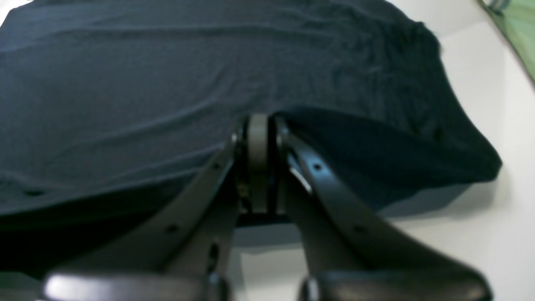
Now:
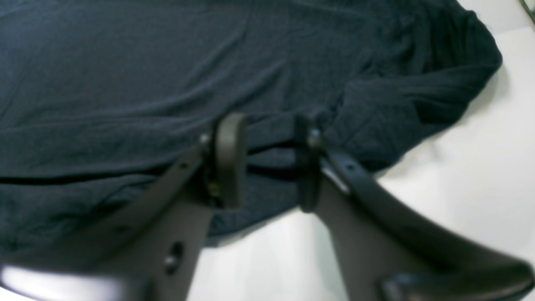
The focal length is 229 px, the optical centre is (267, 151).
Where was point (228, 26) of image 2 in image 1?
[224, 51]
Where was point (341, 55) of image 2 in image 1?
[317, 66]
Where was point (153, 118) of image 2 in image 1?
[170, 127]
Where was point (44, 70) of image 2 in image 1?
[74, 97]
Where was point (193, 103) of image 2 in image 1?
[202, 113]
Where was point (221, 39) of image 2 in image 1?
[220, 61]
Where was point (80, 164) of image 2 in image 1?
[114, 167]
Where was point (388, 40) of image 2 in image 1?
[353, 51]
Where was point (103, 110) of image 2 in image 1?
[128, 124]
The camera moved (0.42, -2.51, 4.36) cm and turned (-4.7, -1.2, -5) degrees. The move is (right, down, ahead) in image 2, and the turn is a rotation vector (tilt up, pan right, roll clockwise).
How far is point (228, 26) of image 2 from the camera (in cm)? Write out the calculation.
Same point in image 1: (224, 51)
Lens distortion: small
Corrected for the turn = (224, 51) rotated by (4.7, 1.2, 5) degrees = (237, 25)
Shift in x = 237 - 228 = 9 px, too small to triangulate
Depth: about 23.0 cm
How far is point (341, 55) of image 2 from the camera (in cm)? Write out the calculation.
Same point in image 1: (317, 66)
Lens distortion: small
Corrected for the turn = (317, 66) rotated by (4.7, 1.2, 5) degrees = (332, 49)
Shift in x = 332 - 341 = -9 px, too small to triangulate
Depth: about 21.1 cm
